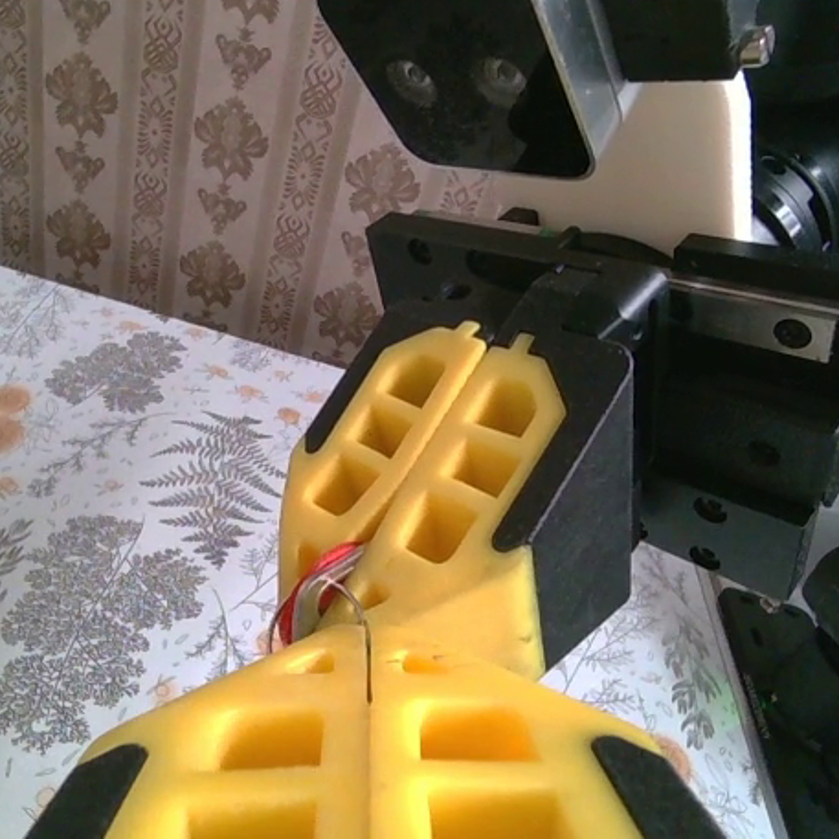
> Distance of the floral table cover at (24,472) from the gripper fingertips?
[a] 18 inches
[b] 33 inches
a
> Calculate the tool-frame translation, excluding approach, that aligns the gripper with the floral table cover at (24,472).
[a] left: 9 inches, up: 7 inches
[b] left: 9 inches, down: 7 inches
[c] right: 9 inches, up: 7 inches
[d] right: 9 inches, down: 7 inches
b
